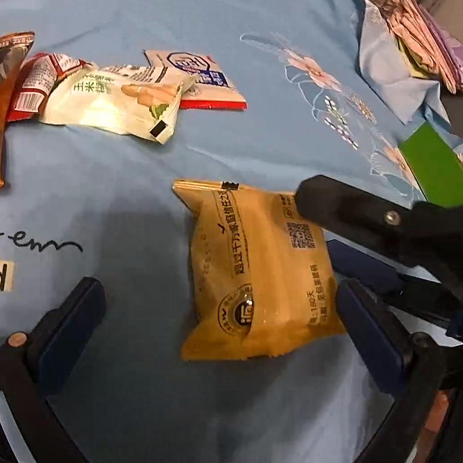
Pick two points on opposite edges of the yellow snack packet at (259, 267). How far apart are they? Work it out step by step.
True span ≈ 6.4 cm
Endpoints: (191, 271), (331, 264)
Span in the image = √((331 − 191)² + (271 − 264)²) = 140 px
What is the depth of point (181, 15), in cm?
32.0
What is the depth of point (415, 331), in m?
0.166
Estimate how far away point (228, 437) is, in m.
0.086
